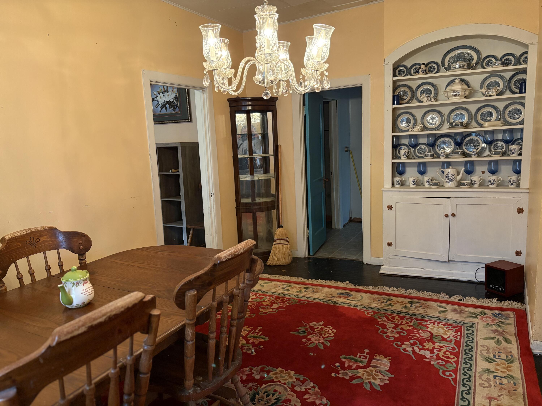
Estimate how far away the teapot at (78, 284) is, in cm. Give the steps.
Edges: (74, 266), (74, 308)
True size ≈ 19.1 cm
Size in the image = 308 - 266 = 42 px
Focal length ≈ 410 px
Distance = focal length · true size / size in the image = 410 · 19.1 / 42 = 186.5 cm
